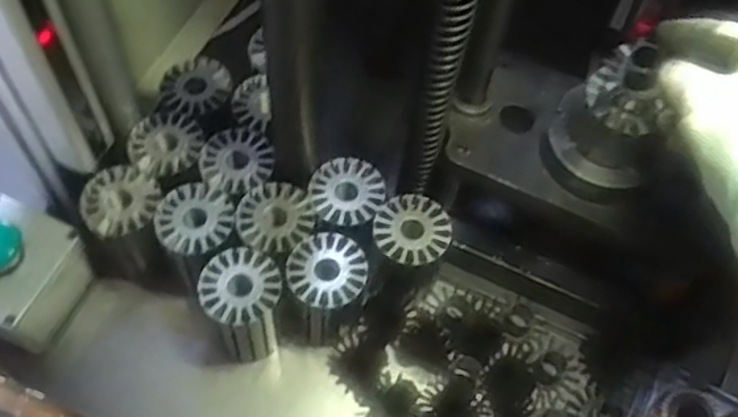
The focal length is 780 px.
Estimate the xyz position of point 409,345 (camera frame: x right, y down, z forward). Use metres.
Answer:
(0.030, 0.101, 0.579)

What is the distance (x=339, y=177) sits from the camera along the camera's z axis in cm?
55.6

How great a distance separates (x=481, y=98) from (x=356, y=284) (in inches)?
6.03

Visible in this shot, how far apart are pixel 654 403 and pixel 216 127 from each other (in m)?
0.360

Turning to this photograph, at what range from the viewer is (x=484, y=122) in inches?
21.34

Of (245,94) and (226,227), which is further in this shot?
(245,94)

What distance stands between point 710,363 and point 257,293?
328 mm

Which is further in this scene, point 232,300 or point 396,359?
point 396,359

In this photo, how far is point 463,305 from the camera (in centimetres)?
57.8

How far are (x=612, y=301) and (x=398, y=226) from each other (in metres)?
0.174

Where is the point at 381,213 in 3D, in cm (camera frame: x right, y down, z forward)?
(0.9, 0.3, 54.2)

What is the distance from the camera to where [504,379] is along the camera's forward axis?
0.554 metres

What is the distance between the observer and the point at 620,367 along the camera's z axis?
1.889 ft

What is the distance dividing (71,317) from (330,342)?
0.194m

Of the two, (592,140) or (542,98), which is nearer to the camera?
(592,140)

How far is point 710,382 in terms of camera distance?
1.844ft

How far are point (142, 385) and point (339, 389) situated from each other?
14.1 centimetres

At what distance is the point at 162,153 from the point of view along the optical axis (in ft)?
1.841

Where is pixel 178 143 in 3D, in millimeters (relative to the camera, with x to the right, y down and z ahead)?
(-138, -47, 562)

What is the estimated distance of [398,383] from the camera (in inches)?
21.70

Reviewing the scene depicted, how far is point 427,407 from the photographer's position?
0.539 metres
